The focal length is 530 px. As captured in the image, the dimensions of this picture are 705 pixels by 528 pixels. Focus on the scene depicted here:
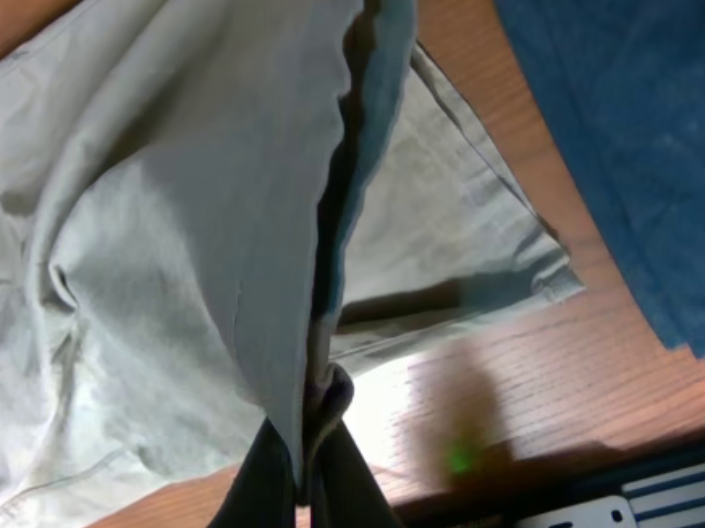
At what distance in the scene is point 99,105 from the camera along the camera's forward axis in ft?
0.952

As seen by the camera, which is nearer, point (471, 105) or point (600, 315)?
point (471, 105)

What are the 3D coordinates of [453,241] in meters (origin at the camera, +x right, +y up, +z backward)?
(0.060, 0.014, -0.323)

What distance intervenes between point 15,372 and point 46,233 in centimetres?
11.1

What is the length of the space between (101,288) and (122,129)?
0.100m

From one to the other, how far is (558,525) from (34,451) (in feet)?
1.215

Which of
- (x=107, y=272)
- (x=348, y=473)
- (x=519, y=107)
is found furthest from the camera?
(x=107, y=272)

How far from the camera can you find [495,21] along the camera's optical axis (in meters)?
0.281

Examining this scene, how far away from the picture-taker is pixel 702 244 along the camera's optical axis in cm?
31.4

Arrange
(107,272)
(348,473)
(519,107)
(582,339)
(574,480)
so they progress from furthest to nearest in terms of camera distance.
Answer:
(574,480) > (582,339) > (107,272) > (519,107) > (348,473)

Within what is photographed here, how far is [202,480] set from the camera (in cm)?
39.2

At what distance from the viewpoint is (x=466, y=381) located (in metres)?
0.357

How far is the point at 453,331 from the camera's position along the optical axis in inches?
13.54

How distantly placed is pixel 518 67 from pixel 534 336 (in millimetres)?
163

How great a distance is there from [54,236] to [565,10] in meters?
0.322

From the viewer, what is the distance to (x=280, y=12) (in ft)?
0.888

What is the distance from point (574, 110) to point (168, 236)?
0.238m

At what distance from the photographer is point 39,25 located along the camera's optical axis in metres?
0.283

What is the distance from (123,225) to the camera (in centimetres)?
30.9

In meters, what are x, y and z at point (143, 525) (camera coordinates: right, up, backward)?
(-0.171, -0.214, -0.412)

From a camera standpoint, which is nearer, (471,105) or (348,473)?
(348,473)

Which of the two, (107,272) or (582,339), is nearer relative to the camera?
(107,272)

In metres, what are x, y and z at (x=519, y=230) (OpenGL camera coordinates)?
(0.098, 0.020, -0.320)
